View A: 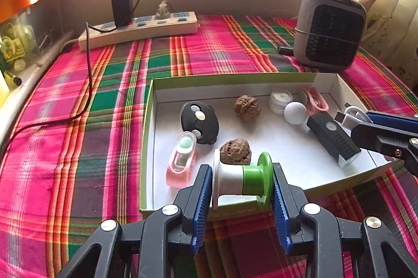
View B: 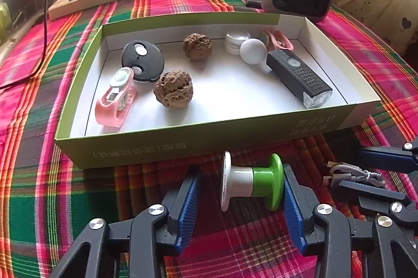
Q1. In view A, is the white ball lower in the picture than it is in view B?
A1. Yes.

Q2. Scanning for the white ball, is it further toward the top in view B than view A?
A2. Yes.

